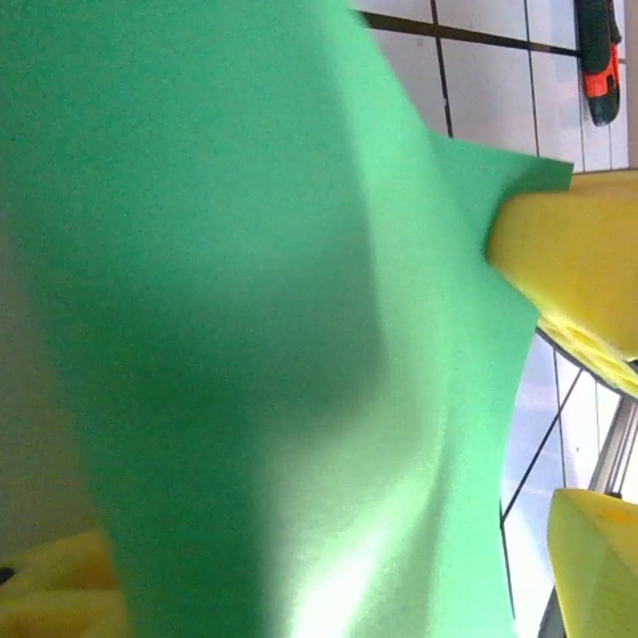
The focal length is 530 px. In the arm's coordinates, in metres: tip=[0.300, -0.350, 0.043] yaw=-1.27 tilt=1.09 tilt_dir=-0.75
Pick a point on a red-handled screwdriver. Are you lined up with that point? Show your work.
Red-handled screwdriver: pixel (604, 60)
Spot straight below the gripper: (259, 481)
Offset right in the image ≈ 0.273 m
Offset up in the image ≈ 0.198 m
Image right, in the arm's axes = (cos(yaw), sin(yaw)) = (cos(-1.27), sin(-1.27)) = (0.296, -0.955)
Image up, in the arm's axes = (-sin(yaw), cos(yaw)) = (0.955, 0.296)
Move = offset right * image right + offset up * image up = 0.273 * (0.296, -0.955) + 0.198 * (0.955, 0.296) = (0.270, -0.202) m
Goal = tip + move = (0.300, -0.350) + (0.270, -0.202) = (0.570, -0.552) m
Distance to move = sqrt(0.270^2 + (-0.202)^2) = 0.337 m
Lined up (within 0.02 m)? 0.337 >= 0.02, so no
